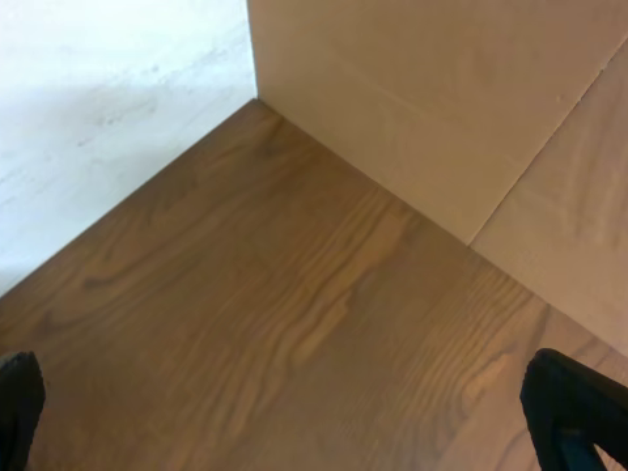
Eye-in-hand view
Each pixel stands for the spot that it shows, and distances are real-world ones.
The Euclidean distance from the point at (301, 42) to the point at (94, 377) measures 48.8 cm.
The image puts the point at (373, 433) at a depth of 48.3 cm.
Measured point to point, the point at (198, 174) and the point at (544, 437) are 60.7 cm apart.
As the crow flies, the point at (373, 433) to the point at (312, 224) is 27.8 cm.
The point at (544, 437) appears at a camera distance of 9.4 cm.
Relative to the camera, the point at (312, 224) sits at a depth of 60.5 cm.
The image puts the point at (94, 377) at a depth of 50.1 cm.
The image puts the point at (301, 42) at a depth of 53.3 cm.
